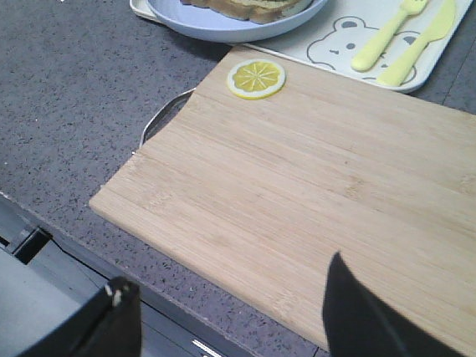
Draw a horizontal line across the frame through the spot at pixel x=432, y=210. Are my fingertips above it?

No.

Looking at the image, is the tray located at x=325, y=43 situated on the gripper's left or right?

Right.

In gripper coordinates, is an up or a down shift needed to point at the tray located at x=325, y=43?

Up.

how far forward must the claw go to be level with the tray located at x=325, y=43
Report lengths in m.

Roughly 0.388 m.

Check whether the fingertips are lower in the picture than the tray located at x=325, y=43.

Yes.

